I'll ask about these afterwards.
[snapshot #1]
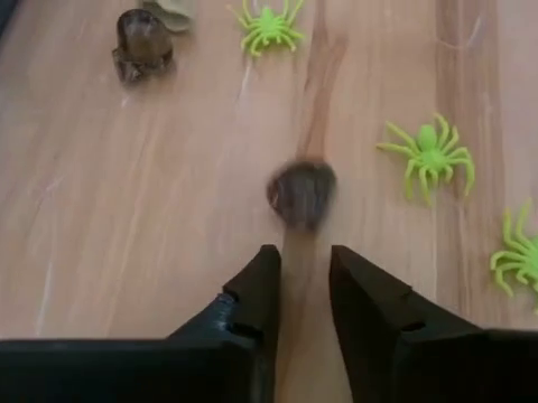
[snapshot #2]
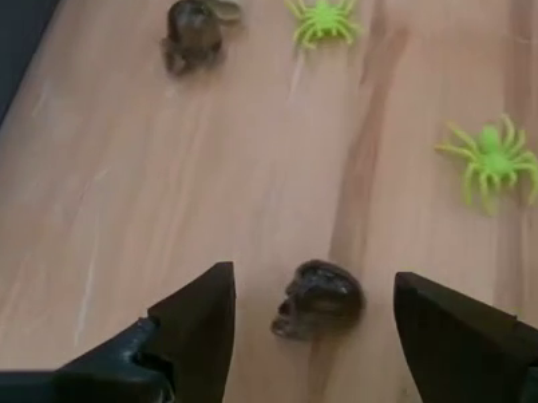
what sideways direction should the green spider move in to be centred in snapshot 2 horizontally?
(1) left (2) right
(1) left
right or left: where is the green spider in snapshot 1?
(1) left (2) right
(2) right
